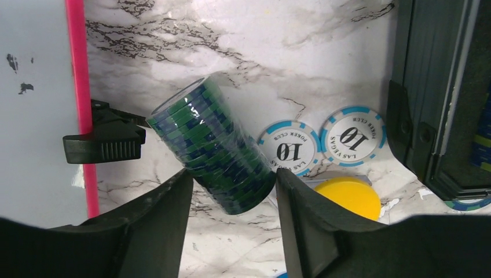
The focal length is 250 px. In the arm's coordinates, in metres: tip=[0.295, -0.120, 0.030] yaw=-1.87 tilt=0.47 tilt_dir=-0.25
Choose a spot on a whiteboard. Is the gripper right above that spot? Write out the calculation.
Whiteboard: pixel (35, 87)
Where the gripper would land: (235, 173)
Error right in the picture ≈ -0.076 m
Error up in the picture ≈ 0.057 m
Picture right, in the arm's axes = (cos(yaw), sin(yaw)) = (cos(-1.87), sin(-1.87)) = (-0.295, -0.956)
Picture up, in the arm's axes = (-sin(yaw), cos(yaw)) = (0.956, -0.295)
Move = error right · picture right + error up · picture up = -0.076 · (-0.295, -0.956) + 0.057 · (0.956, -0.295) = (0.077, 0.056) m
Target = tip + move = (0.295, -0.120) + (0.077, 0.056) = (0.372, -0.064) m
Distance to move = √(0.077² + 0.056²) = 0.095 m
Lined up (within 0.02 m)? 0.095 ≥ 0.02, so no
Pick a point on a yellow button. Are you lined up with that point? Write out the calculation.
Yellow button: pixel (347, 197)
Where the gripper would land: (235, 173)
Error right in the picture ≈ 0.069 m
Error up in the picture ≈ -0.018 m
Picture right, in the arm's axes = (cos(yaw), sin(yaw)) = (cos(-1.87), sin(-1.87)) = (-0.295, -0.956)
Picture up, in the arm's axes = (-sin(yaw), cos(yaw)) = (0.956, -0.295)
Move = error right · picture right + error up · picture up = 0.069 · (-0.295, -0.956) + (-0.018) · (0.956, -0.295) = (-0.038, -0.061) m
Target = tip + move = (0.295, -0.120) + (-0.038, -0.061) = (0.257, -0.181) m
Distance to move = √((-0.038)² + (-0.061)²) = 0.072 m
Lined up (within 0.02 m)? 0.072 ≥ 0.02, so no
